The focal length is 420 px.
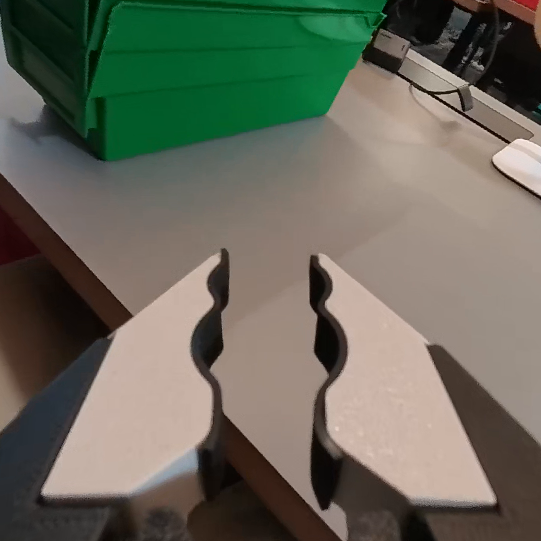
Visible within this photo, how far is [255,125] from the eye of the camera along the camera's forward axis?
38.5 centimetres

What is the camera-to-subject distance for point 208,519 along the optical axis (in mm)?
193

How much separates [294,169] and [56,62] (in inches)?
7.33

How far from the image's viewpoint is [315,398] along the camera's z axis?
209mm

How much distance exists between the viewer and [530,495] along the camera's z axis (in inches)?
2.41

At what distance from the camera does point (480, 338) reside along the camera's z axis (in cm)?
28.3

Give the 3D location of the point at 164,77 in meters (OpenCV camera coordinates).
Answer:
(-0.066, -0.121, 0.275)

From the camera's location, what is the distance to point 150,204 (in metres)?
0.278

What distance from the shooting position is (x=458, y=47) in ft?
6.536

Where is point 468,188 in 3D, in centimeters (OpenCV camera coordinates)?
(20.9, -8.4, 44.7)

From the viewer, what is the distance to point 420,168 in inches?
17.51

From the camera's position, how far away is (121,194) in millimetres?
277

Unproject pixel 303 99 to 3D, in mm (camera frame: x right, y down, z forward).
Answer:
(32, -159, 406)
